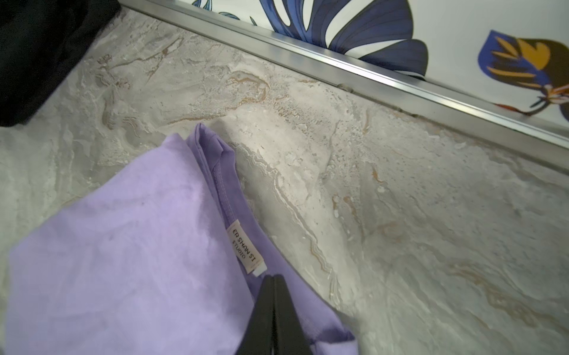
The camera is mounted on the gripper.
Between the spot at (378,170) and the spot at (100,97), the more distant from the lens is the spot at (100,97).
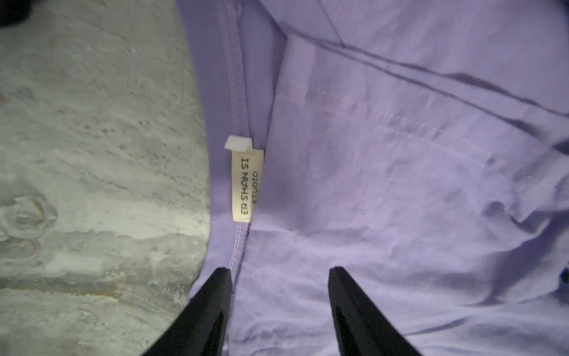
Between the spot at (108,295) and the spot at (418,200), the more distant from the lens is the spot at (108,295).
